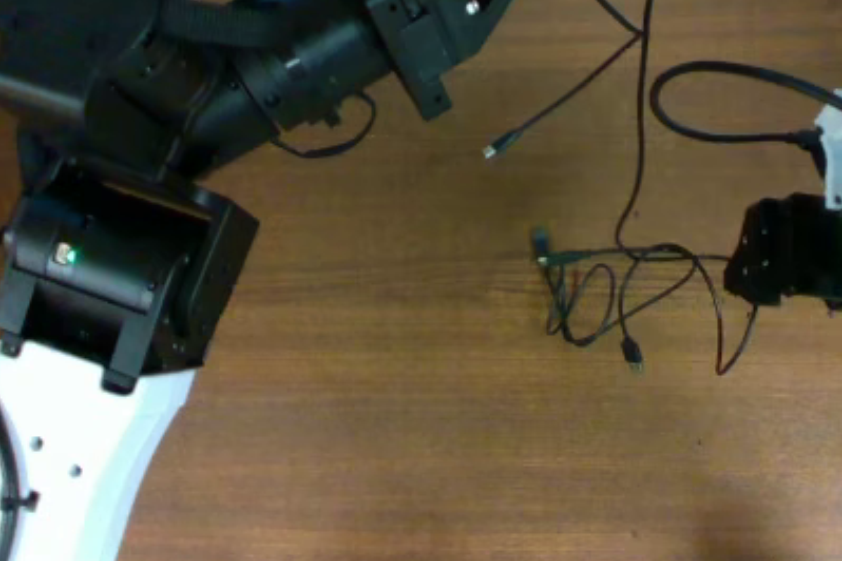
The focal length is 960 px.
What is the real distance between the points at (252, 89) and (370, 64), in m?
0.05
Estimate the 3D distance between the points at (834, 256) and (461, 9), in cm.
29.4
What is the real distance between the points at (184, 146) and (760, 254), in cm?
36.1
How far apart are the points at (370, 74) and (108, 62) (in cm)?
12.2
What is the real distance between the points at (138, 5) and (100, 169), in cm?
9.6
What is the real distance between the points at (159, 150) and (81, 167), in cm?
6.0
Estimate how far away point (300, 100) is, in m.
0.40
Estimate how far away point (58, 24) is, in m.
0.32
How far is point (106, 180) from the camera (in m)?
0.41
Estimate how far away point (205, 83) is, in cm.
35.7
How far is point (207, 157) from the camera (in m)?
0.40
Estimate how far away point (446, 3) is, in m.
0.41
